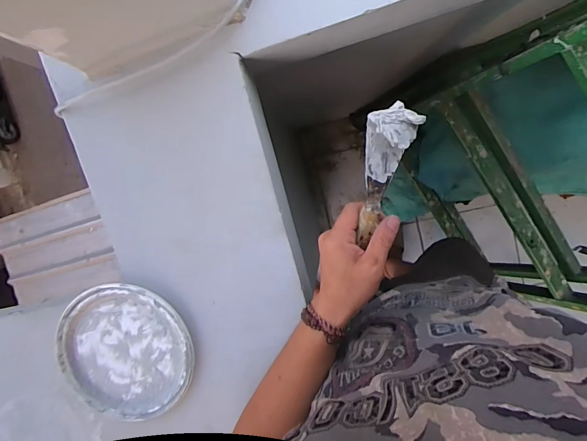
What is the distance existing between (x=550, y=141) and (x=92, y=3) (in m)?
0.932

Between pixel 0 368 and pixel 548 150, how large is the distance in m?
1.120

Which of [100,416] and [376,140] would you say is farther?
[100,416]

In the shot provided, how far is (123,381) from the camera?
0.481m

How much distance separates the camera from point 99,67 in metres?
0.406

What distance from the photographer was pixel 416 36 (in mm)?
705

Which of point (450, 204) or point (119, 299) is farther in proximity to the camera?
point (450, 204)

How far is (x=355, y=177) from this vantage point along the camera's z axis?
4.162 feet

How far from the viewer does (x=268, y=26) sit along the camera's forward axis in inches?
15.71

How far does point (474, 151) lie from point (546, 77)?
0.219 metres

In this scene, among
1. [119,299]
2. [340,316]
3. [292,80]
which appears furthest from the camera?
[292,80]

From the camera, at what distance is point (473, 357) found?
0.903 ft

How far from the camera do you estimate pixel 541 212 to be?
2.540ft

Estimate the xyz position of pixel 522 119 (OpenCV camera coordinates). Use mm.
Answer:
(505, -222, 807)

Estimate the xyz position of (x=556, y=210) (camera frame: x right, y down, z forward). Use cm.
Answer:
(87.6, -3.3, 122.0)

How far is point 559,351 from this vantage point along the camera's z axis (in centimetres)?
25.6

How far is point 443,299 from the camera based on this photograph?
43.6 cm

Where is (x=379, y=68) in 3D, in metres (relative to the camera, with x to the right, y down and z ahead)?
(0.176, -0.311, 0.751)

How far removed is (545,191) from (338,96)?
1.979 ft

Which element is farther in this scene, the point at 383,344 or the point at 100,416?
the point at 100,416

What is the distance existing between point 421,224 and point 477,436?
1129 millimetres

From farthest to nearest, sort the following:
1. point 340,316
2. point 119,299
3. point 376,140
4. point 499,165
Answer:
point 499,165 → point 119,299 → point 340,316 → point 376,140

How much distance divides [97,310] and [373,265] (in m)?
0.349
